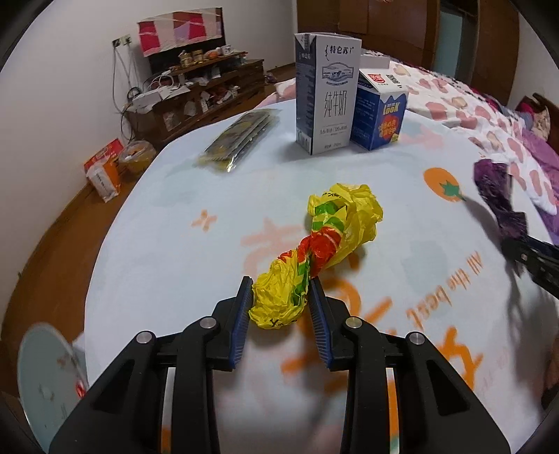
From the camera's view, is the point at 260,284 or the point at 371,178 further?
the point at 371,178

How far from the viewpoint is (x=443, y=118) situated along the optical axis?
20.70 inches

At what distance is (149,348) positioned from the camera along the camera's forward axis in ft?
0.189

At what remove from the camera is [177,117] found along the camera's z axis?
52.85 inches

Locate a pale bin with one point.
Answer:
(45, 377)

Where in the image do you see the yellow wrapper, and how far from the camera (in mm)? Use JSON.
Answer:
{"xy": [314, 251], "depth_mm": 113}

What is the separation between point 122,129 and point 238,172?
1.841 metres

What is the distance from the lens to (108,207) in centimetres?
109.2

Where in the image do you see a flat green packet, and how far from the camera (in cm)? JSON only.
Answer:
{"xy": [241, 140], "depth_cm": 21.7}

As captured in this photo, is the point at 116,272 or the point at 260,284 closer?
the point at 260,284

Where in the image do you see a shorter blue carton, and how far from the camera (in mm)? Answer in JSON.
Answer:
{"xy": [379, 112], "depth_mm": 190}

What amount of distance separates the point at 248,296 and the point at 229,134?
0.195m

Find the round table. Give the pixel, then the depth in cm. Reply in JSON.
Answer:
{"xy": [147, 244], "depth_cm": 15.2}

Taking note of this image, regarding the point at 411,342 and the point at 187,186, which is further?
the point at 187,186

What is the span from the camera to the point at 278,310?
97 millimetres

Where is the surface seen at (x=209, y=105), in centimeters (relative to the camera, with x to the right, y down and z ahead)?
(-61.5, -108.5, 159.4)

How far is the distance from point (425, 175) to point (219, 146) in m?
0.232

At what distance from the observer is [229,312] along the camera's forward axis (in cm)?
8.6

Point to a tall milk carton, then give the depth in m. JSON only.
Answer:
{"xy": [327, 91], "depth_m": 0.172}

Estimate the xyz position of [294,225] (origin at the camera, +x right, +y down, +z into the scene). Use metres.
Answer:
(0.011, -0.004, 0.165)

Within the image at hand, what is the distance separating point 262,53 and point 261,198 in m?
3.331

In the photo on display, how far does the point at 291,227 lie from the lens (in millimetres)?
164

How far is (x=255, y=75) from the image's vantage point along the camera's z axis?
6.214 ft
